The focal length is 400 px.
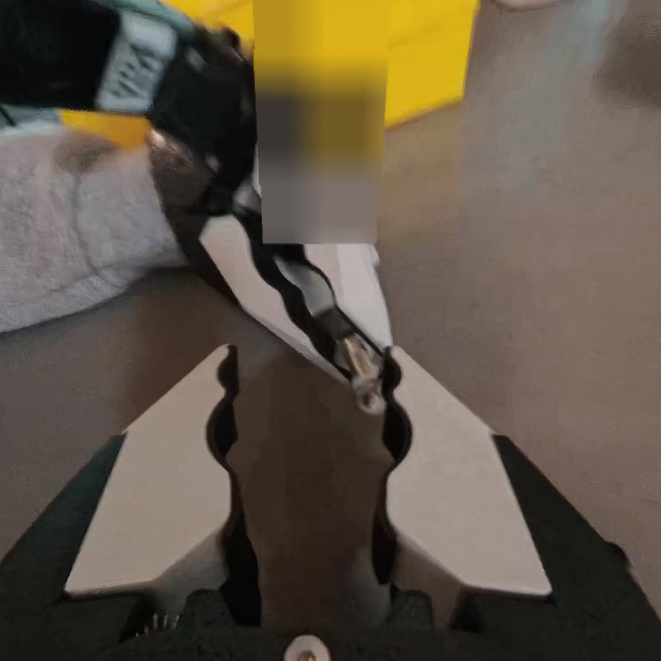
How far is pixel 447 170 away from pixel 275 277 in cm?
16.2

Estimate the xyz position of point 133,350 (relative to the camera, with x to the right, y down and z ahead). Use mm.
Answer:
(-120, 14, 237)

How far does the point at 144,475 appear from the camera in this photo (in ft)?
0.254

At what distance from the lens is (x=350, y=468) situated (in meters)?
0.164

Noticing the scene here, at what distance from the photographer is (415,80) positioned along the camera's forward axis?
0.319 m

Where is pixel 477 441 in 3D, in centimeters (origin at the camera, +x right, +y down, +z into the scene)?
(3.3, 2.6, 9.0)

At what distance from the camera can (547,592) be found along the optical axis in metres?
0.058

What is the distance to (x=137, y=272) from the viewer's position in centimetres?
27.1

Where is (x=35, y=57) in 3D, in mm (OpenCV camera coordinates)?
(-98, -88, 141)

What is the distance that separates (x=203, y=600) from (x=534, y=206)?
26.0 cm

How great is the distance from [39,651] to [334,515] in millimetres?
117

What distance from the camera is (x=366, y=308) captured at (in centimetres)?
16.5

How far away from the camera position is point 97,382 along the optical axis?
22.5 cm

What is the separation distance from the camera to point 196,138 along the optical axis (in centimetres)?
19.4

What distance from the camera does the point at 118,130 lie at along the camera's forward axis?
287mm
